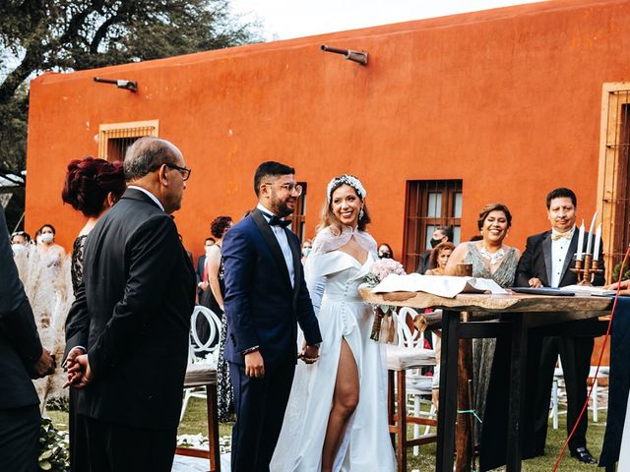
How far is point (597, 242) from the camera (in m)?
4.801
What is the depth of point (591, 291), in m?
4.453
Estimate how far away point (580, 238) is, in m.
4.738
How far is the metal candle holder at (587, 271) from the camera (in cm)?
478.1
